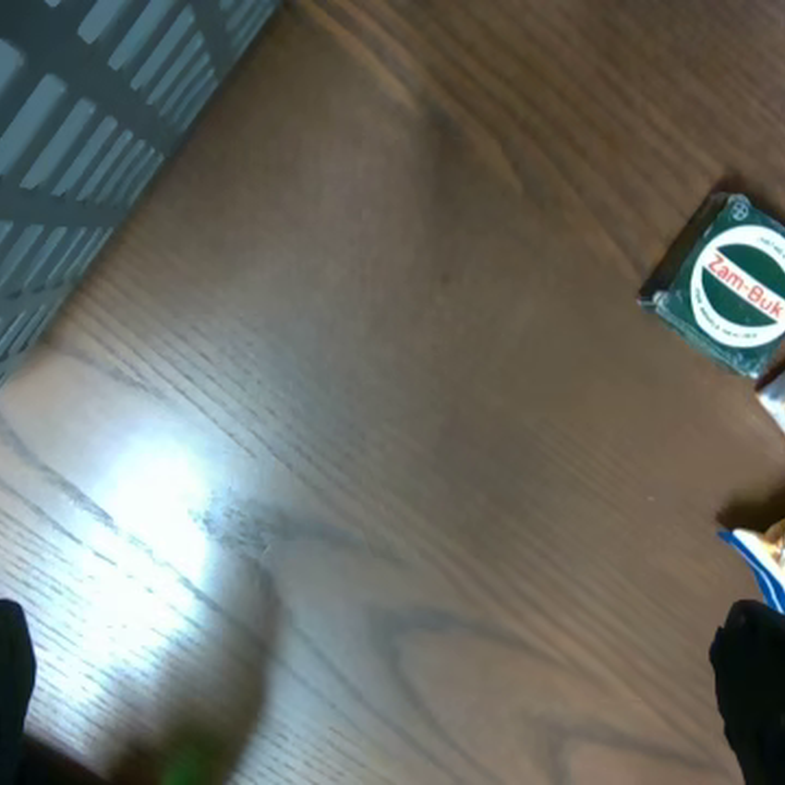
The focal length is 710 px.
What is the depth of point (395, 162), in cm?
33.6
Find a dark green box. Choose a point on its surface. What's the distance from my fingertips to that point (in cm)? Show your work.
Where the fingertips would meet: pixel (360, 645), depth ≈ 9.5 cm
Dark green box: pixel (738, 280), depth ≈ 32.7 cm
Forward = object depth − fingertip depth = 32.7 − 9.5 = 23.2 cm
Right of the fingertips ≈ 17.3 cm
Down from the fingertips ≈ -8.7 cm
Straight-line distance = √(forward² + right² + down²) = √(23.2² + 17.3² + (-8.7)²) = 30.2 cm
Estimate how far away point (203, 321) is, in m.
0.342
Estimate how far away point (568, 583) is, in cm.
37.0
